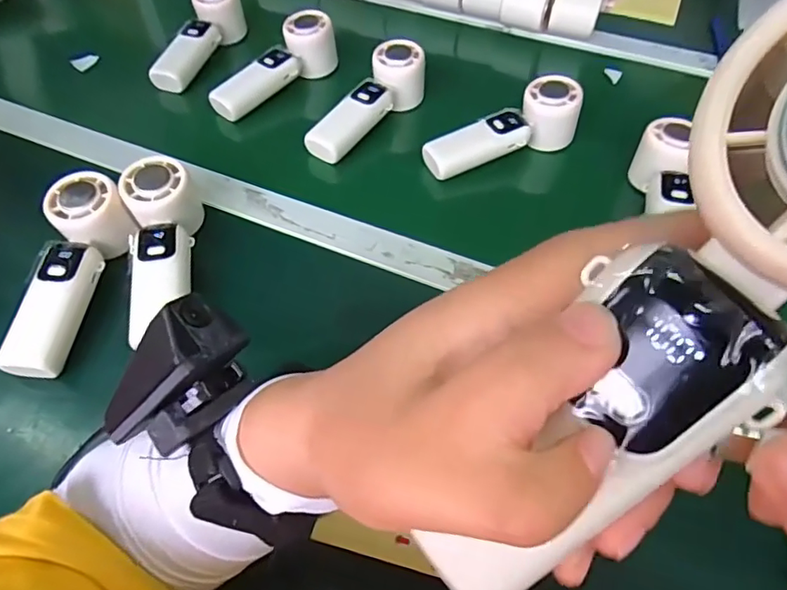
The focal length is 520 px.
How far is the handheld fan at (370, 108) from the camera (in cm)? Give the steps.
Edge pixels: (420, 46), (325, 162)
Actual size ~ 15.7 cm
Apparent size = sqrt((420 - 325)**2 + (162 - 46)**2) = 150 px
Distance = focal length * actual size / apparent size = 520 * 15.7 / 150 = 54.4 cm
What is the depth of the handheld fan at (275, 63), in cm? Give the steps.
Edge pixels: (208, 95), (333, 32)
Actual size ~ 15.7 cm
Apparent size = sqrt((333 - 208)**2 + (95 - 32)**2) = 140 px
Distance = focal length * actual size / apparent size = 520 * 15.7 / 140 = 58.3 cm
